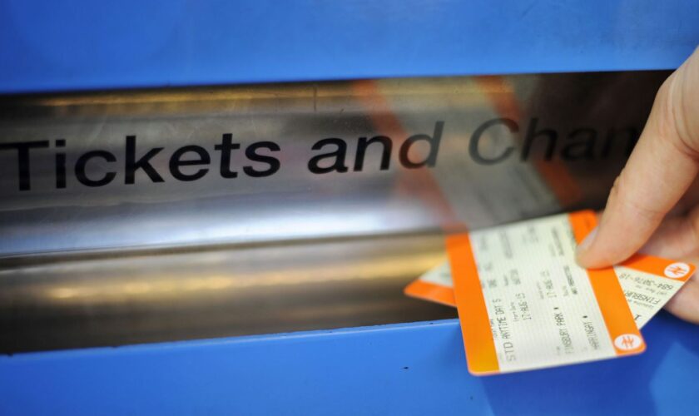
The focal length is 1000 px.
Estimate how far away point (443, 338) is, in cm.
30.8
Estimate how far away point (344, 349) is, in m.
0.30
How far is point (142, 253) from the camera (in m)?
0.35
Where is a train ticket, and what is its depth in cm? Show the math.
Pixel: (630, 274)
Edges: (405, 289), (692, 274)
Span in pixels = √((692 - 405)² + (289 - 274)²) = 287 px
Actual span ≈ 9.2 cm
Distance from the camera = focal length × actual span / span in pixels = 1000 × 9.2 / 287 = 32.1 cm
